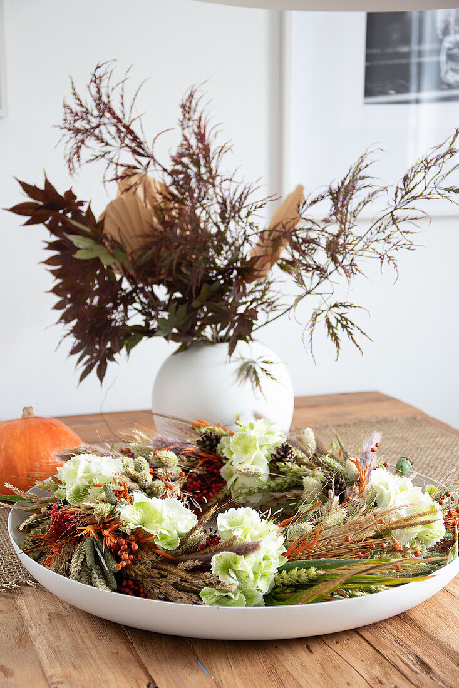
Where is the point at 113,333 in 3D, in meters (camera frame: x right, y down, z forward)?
(-0.17, -0.02, 0.93)

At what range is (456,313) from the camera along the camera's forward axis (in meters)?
2.04

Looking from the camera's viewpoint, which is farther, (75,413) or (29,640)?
(75,413)

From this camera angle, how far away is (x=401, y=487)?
66 cm

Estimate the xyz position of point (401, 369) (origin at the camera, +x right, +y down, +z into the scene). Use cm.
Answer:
(55, 8, 201)

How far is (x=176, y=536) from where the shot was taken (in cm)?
57

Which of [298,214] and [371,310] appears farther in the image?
[371,310]

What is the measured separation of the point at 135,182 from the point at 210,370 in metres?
0.32

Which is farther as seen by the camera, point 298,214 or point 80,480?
point 298,214

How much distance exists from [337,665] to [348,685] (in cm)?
2

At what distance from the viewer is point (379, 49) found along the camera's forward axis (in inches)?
69.6

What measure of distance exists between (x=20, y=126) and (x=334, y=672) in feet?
4.67

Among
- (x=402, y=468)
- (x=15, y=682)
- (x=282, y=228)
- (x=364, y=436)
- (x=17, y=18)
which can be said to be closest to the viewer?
(x=15, y=682)

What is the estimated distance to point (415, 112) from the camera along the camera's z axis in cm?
183

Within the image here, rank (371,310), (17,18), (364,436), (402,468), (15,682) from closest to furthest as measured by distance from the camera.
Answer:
(15,682), (402,468), (364,436), (17,18), (371,310)

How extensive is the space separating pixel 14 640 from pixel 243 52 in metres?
1.53

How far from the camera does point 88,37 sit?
1.55 meters

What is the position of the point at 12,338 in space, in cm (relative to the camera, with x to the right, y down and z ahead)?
(-56, -1, 163)

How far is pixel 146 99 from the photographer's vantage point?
5.29ft

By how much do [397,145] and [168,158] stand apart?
678 mm

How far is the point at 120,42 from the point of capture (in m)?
1.57

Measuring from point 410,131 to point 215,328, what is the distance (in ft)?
3.82

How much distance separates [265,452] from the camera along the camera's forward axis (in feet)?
2.48
